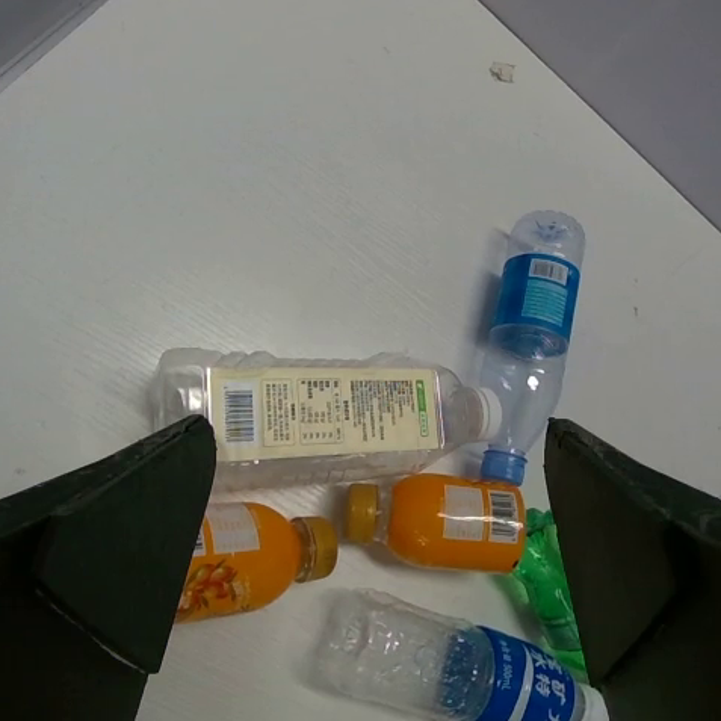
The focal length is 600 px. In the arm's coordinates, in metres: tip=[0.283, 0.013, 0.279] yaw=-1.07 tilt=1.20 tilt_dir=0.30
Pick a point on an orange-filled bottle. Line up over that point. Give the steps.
Orange-filled bottle: pixel (253, 553)
Spot straight below the gripper: (201, 489)
Error right in the picture ≈ 0.021 m
Error up in the picture ≈ -0.038 m
Picture right, in the arm's axes = (cos(yaw), sin(yaw)) = (cos(-1.07), sin(-1.07)) = (0.480, -0.877)
Picture up, in the arm's axes = (-sin(yaw), cos(yaw)) = (0.877, 0.480)
Move = error right * picture right + error up * picture up = 0.021 * (0.480, -0.877) + (-0.038) * (0.877, 0.480) = (-0.023, -0.037) m
New position = tip + move = (0.283, 0.013) + (-0.023, -0.037) = (0.260, -0.024) m
Distance to move = sqrt((-0.023)^2 + (-0.037)^2) = 0.044 m
Lined up before the move (within 0.02 m)? 0.044 >= 0.02, so no
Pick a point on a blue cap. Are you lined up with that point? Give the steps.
Blue cap: pixel (502, 464)
Spot straight below the gripper: (201, 489)
Error right in the picture ≈ 0.204 m
Error up in the picture ≈ 0.022 m
Picture right, in the arm's axes = (cos(yaw), sin(yaw)) = (cos(-1.07), sin(-1.07)) = (0.480, -0.877)
Picture up, in the arm's axes = (-sin(yaw), cos(yaw)) = (0.877, 0.480)
Move = error right * picture right + error up * picture up = 0.204 * (0.480, -0.877) + 0.022 * (0.877, 0.480) = (0.117, -0.168) m
New position = tip + move = (0.283, 0.013) + (0.117, -0.168) = (0.400, -0.155) m
Distance to move = sqrt(0.117^2 + (-0.168)^2) = 0.205 m
Lined up (within 0.02 m)? 0.205 >= 0.02, so no
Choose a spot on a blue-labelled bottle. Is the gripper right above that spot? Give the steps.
Blue-labelled bottle: pixel (395, 653)
Spot straight below the gripper: (201, 489)
Error right in the picture ≈ 0.140 m
Error up in the picture ≈ -0.109 m
Picture right, in the arm's axes = (cos(yaw), sin(yaw)) = (cos(-1.07), sin(-1.07)) = (0.480, -0.877)
Picture up, in the arm's axes = (-sin(yaw), cos(yaw)) = (0.877, 0.480)
Move = error right * picture right + error up * picture up = 0.140 * (0.480, -0.877) + (-0.109) * (0.877, 0.480) = (-0.028, -0.175) m
New position = tip + move = (0.283, 0.013) + (-0.028, -0.175) = (0.255, -0.162) m
Distance to move = sqrt((-0.028)^2 + (-0.175)^2) = 0.177 m
Lined up (within 0.02 m)? 0.177 >= 0.02, so no
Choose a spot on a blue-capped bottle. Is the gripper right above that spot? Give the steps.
Blue-capped bottle: pixel (522, 372)
Spot straight below the gripper: (201, 489)
Error right in the picture ≈ 0.216 m
Error up in the picture ≈ 0.090 m
Picture right, in the arm's axes = (cos(yaw), sin(yaw)) = (cos(-1.07), sin(-1.07)) = (0.480, -0.877)
Picture up, in the arm's axes = (-sin(yaw), cos(yaw)) = (0.877, 0.480)
Move = error right * picture right + error up * picture up = 0.216 * (0.480, -0.877) + 0.090 * (0.877, 0.480) = (0.183, -0.146) m
New position = tip + move = (0.283, 0.013) + (0.183, -0.146) = (0.466, -0.133) m
Distance to move = sqrt(0.183^2 + (-0.146)^2) = 0.234 m
Lined up (within 0.02 m)? 0.234 >= 0.02, so no
